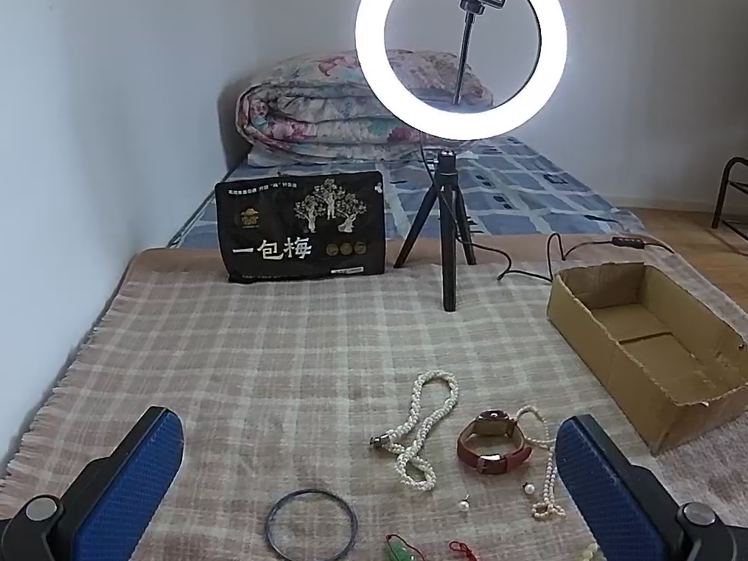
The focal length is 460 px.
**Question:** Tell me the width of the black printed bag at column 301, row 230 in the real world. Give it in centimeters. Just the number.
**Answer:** 14.6

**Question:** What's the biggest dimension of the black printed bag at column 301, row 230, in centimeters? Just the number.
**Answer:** 23.7

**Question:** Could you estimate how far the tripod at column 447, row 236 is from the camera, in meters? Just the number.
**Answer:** 0.584

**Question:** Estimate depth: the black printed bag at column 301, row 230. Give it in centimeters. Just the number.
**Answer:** 62.7

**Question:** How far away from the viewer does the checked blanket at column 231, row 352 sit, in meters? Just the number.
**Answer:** 0.502

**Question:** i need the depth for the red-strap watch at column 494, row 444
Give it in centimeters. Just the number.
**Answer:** 37.8

